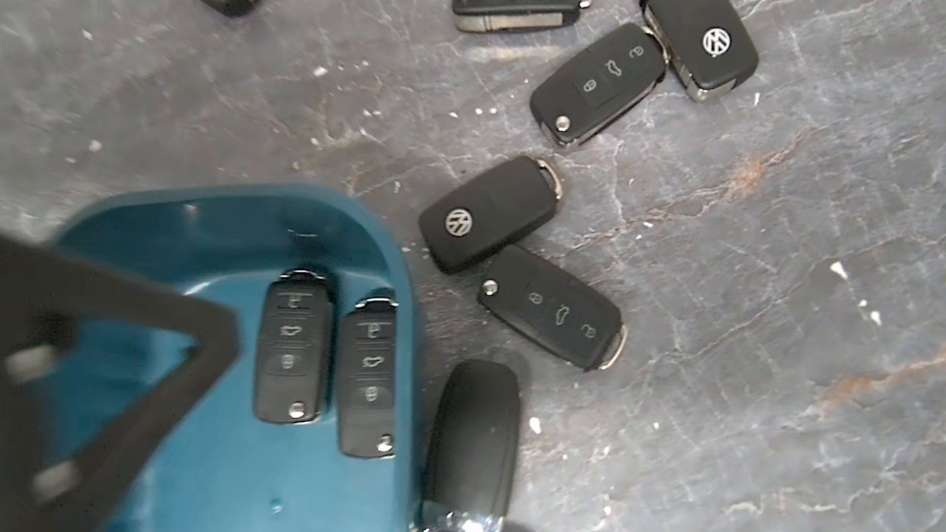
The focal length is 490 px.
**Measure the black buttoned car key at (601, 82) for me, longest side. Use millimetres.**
67 mm

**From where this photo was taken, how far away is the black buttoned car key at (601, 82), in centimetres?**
23.2 cm

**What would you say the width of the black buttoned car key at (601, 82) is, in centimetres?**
3.5 cm

